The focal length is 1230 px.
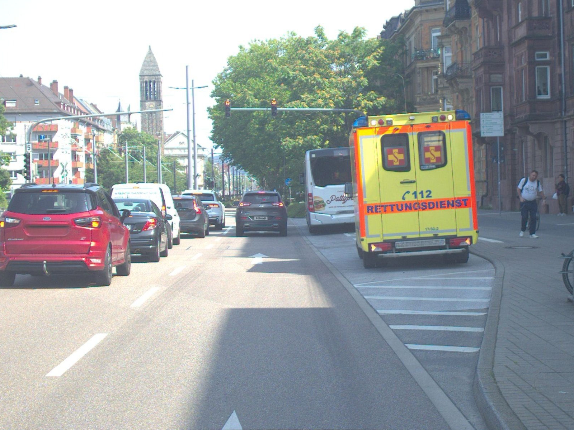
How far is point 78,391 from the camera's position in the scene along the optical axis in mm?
9198

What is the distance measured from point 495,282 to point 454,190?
4.07 meters

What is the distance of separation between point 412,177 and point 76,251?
6.38 m

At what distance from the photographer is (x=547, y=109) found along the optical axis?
53.9 metres

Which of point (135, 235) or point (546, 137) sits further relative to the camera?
point (546, 137)

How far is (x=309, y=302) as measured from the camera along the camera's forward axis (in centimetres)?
1650

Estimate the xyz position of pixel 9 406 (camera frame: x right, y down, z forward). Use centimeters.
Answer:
(-195, 134, 865)

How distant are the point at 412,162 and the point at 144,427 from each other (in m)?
14.4

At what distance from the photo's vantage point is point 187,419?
829 cm

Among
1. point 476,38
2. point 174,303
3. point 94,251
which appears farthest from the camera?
point 476,38

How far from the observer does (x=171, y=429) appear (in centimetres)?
796

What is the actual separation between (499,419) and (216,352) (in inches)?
163

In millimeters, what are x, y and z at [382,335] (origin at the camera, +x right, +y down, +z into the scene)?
(994, 1248, 12850)

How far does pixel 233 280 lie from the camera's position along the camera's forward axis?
67.2 ft

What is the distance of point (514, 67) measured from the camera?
6485 centimetres

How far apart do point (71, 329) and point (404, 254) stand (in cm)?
930

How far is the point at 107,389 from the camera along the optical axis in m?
9.45

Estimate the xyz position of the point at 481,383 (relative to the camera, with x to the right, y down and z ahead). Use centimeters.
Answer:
(152, 131, 960)

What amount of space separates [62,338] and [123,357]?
5.75ft

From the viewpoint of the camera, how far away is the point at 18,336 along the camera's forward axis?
42.0ft

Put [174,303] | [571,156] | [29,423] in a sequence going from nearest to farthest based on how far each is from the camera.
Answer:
[29,423]
[174,303]
[571,156]

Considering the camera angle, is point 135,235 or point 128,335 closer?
point 128,335

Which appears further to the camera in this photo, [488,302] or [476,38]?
[476,38]
